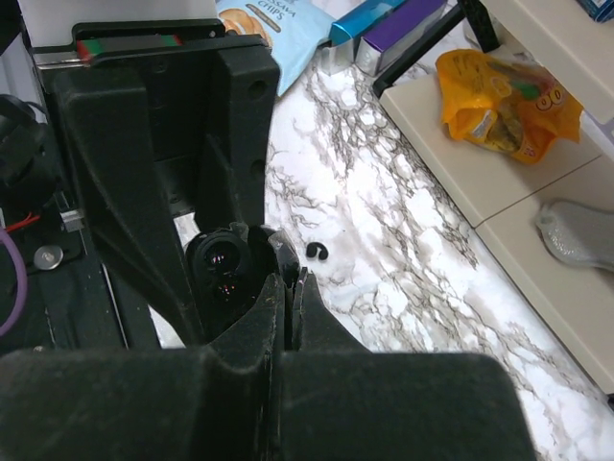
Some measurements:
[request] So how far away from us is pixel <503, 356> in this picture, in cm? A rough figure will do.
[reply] Roughly 43 centimeters.
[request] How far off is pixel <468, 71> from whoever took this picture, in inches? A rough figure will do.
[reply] Roughly 19 inches.
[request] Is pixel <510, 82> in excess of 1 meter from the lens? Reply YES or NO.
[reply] NO.
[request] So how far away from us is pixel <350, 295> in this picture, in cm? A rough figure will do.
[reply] Roughly 44 centimeters.
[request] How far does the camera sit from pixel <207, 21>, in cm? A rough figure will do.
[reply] Roughly 14 centimeters.
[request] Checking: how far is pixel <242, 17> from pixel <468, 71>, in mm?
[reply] Roughly 326 millimeters.
